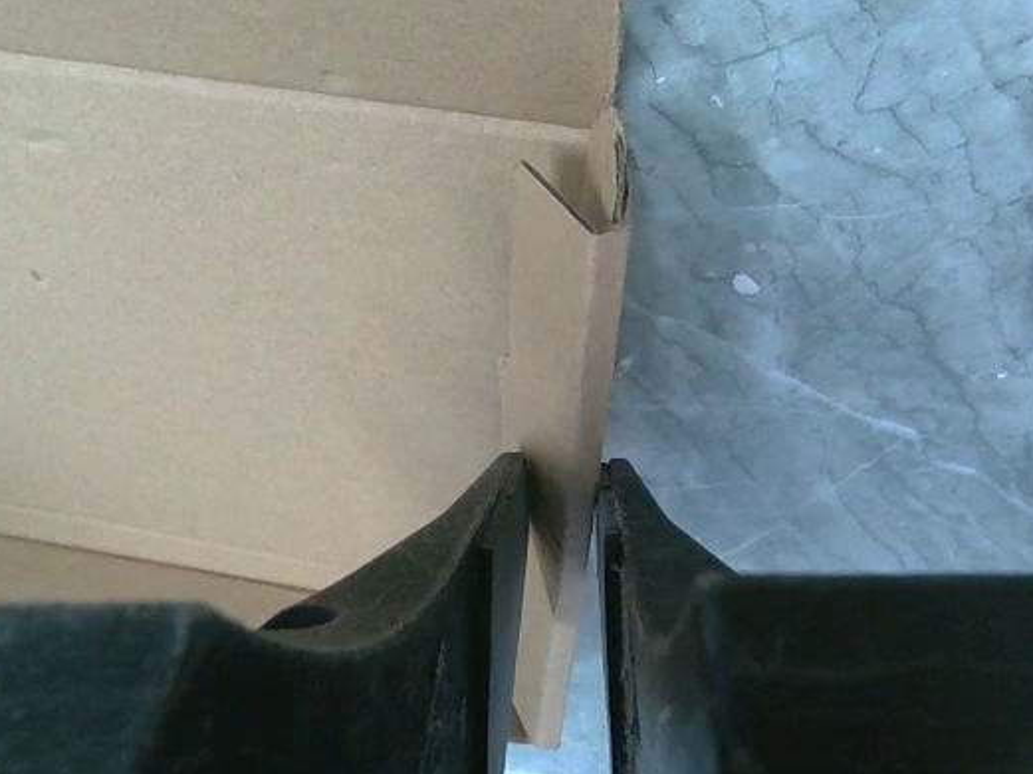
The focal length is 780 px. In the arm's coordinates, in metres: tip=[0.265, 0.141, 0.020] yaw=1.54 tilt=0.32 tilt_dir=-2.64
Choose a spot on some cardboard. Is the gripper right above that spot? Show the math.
Cardboard: at (286, 189)
Spot straight below the gripper: (577, 461)
Gap right in the picture ≈ -0.054 m
Gap up in the picture ≈ 0.046 m
Picture right, in the arm's axes = (cos(yaw), sin(yaw)) = (cos(1.54), sin(1.54)) = (0.031, 1.000)
Picture up, in the arm's axes = (-sin(yaw), cos(yaw)) = (-1.000, 0.031)
Move = gap right × picture right + gap up × picture up = -0.054 × (0.031, 1.000) + 0.046 × (-1.000, 0.031) = (-0.048, -0.053) m
Target = tip + move = (0.265, 0.141) + (-0.048, -0.053) = (0.217, 0.088) m
Distance to move = √((-0.048)² + (-0.053)²) = 0.072 m
Lined up (within 0.02 m)? 0.072 ≥ 0.02, so no
